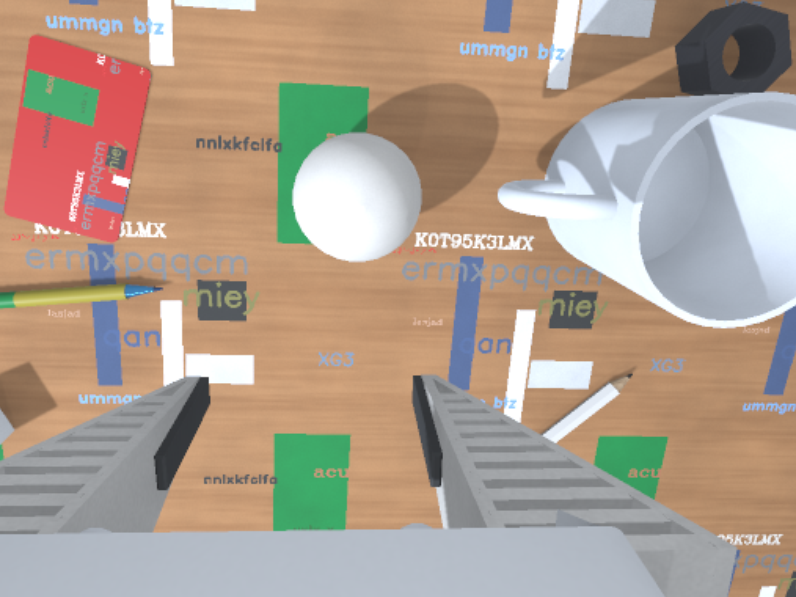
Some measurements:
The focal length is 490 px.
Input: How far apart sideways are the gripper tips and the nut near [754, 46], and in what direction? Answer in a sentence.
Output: With respect to the gripper tips, the lateral displacement of the nut near [754, 46] is 20.1 centimetres right.
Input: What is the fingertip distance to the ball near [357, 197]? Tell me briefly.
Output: Distance from the fingertips to the ball near [357, 197]: 8.6 centimetres.
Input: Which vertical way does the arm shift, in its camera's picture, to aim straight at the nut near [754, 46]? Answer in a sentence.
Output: Judging by the wrist camera, the tool tip reaches alignment with the nut near [754, 46] by moving up.
